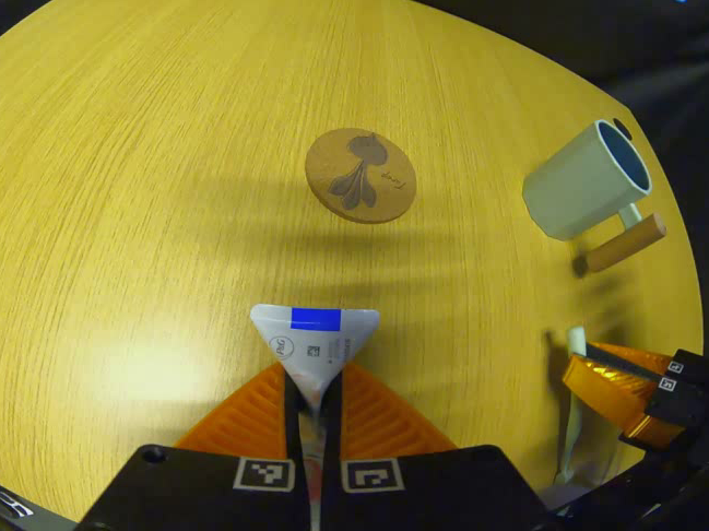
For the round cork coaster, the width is eight centimetres.
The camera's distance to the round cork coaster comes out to twenty-three centimetres.
